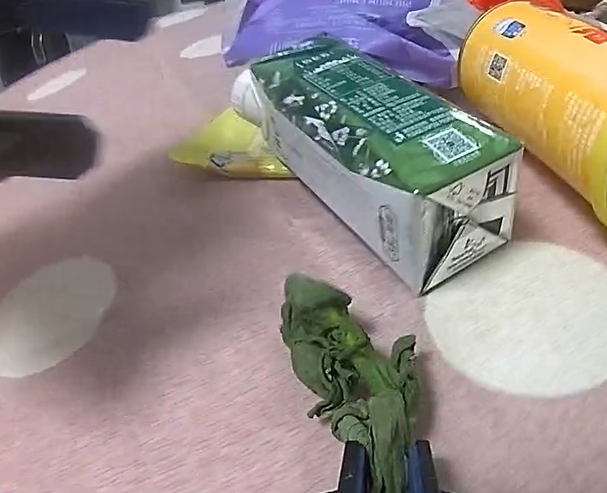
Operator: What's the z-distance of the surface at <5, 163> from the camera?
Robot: 0.116 m
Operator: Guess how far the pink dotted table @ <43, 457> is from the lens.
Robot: 0.147 m
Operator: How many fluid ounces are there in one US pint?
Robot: 16 fluid ounces
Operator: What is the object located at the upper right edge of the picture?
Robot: It is a yellow-orange cylindrical container with printing on its side.
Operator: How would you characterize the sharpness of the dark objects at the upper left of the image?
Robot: Blurred and out of focus
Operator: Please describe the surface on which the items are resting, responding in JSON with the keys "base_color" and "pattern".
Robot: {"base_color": "pink", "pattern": "large white spots"}
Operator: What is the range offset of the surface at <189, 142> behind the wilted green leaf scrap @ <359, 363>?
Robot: 0.140 m
